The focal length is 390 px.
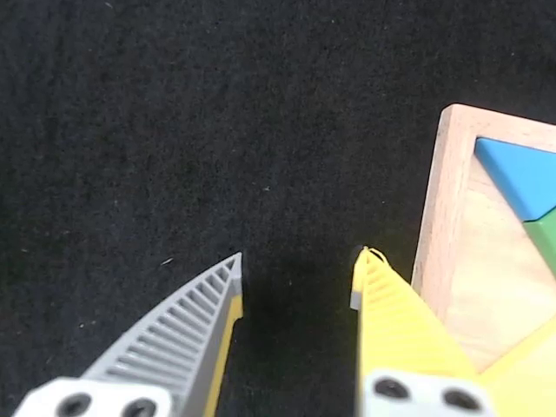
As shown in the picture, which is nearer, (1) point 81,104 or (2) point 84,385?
(2) point 84,385

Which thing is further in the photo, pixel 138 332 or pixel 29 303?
pixel 29 303

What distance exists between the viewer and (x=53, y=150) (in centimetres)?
13.5

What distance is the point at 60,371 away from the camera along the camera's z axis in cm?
13.0

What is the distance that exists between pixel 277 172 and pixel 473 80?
8.1 cm

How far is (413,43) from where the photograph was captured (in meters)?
0.147

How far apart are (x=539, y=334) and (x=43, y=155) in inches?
7.30

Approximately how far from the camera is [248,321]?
0.136m

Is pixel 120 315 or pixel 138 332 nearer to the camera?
pixel 138 332

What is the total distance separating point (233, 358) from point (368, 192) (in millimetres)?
75

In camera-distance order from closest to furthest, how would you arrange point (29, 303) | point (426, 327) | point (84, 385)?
point (84, 385), point (426, 327), point (29, 303)

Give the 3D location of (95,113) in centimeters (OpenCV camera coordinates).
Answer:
(-6.0, -3.1, 13.7)

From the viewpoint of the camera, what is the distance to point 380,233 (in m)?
0.141

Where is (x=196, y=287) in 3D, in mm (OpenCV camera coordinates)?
(-20, 23, 109)

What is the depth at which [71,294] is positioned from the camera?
0.433 feet

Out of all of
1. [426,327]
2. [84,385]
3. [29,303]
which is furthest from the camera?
[29,303]

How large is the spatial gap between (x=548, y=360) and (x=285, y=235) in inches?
4.15

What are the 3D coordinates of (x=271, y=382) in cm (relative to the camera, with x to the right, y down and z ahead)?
(0.1, 6.1, 13.5)

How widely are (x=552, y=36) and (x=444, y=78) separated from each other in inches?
1.90

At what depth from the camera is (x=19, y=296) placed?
0.131 meters

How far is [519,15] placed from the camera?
0.495 feet

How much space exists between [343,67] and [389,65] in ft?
0.057

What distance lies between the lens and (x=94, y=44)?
0.454 ft
